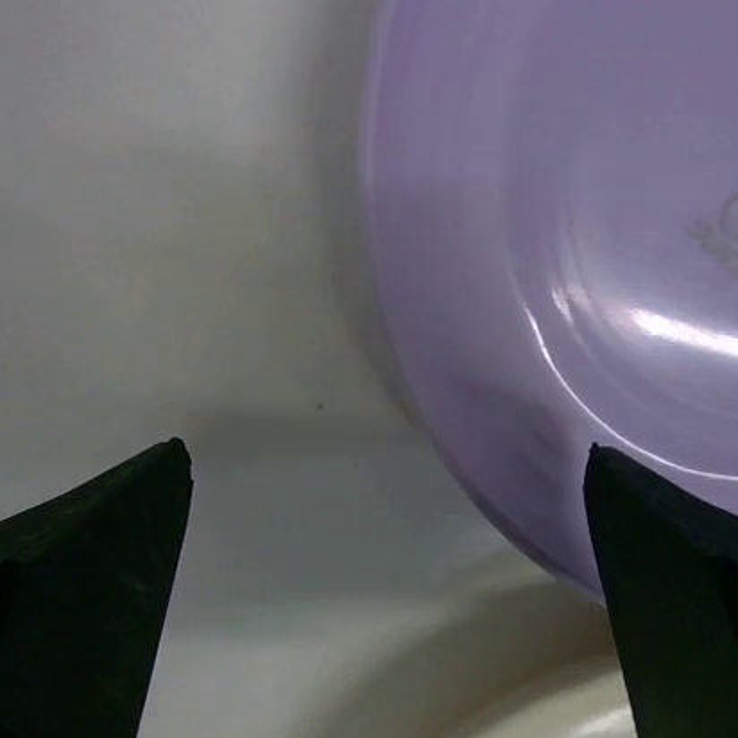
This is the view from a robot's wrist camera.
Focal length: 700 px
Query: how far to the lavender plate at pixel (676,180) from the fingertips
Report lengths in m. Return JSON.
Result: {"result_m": 0.085}
